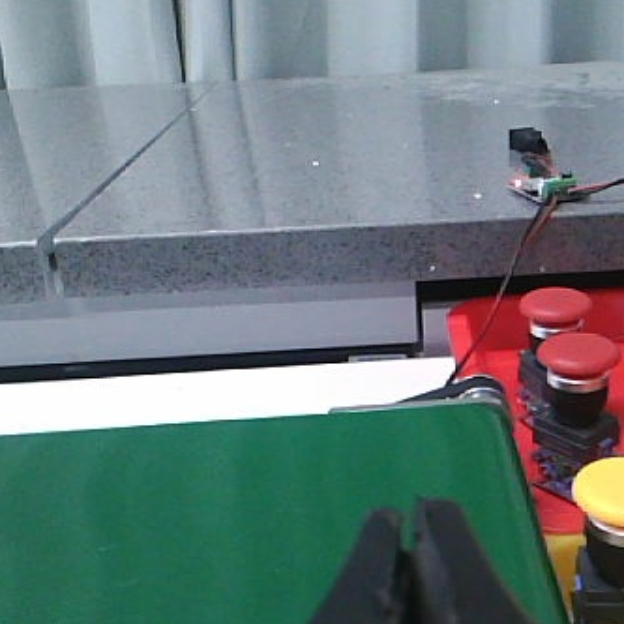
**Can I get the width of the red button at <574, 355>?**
3.6 cm

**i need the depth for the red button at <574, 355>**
42.2 cm

